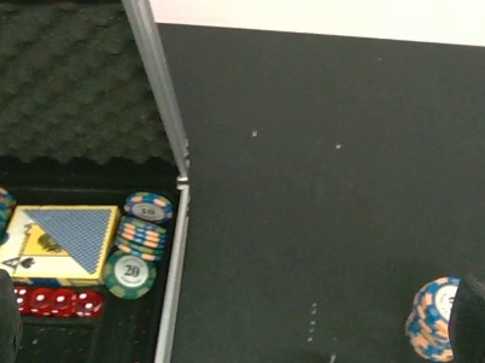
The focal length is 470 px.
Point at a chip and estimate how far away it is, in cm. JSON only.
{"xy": [130, 276], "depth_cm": 36.2}
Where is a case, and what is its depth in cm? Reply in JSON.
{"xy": [23, 63], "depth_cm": 30.4}
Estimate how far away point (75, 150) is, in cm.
38.9
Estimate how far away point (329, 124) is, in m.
0.496
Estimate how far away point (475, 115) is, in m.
0.496
